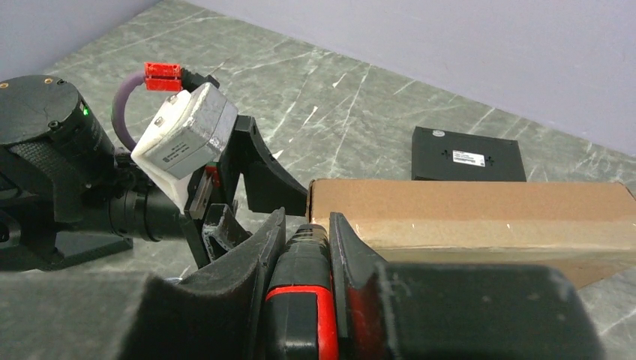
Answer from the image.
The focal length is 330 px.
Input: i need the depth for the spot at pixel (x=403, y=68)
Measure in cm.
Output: About 61.8cm.
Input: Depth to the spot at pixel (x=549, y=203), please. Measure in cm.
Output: 25.1cm from the camera.
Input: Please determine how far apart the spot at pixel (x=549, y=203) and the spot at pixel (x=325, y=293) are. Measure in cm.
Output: Best guess: 24.5cm.
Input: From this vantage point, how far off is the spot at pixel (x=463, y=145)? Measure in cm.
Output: Close to 49.3cm.
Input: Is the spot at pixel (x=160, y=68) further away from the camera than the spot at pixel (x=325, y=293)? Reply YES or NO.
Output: YES
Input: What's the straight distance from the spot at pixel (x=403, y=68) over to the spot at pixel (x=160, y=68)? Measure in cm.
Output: Roughly 52.2cm.
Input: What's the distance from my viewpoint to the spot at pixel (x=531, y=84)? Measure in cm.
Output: Roughly 52.6cm from the viewpoint.
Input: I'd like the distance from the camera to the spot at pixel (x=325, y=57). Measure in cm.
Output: The camera is 65.3cm from the spot at pixel (x=325, y=57).
